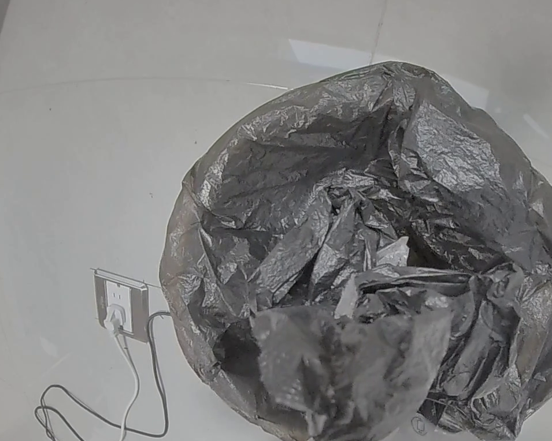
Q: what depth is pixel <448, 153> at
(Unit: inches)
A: 4.8 in
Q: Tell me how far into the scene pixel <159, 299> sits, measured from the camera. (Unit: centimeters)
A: 48.2 cm
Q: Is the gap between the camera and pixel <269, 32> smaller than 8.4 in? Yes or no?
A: No
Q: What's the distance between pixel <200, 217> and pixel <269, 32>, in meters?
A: 0.334 m
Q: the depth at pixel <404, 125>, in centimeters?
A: 12.9 cm
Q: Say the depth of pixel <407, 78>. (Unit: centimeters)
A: 12.6 cm
